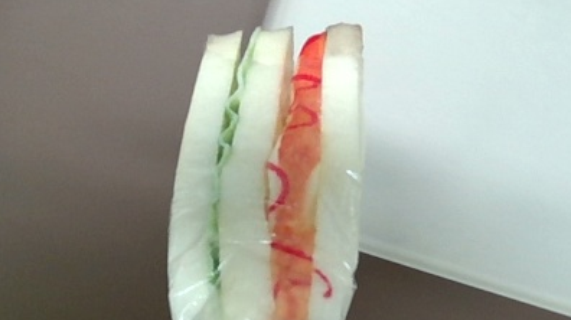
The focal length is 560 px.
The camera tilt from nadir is 15 deg.
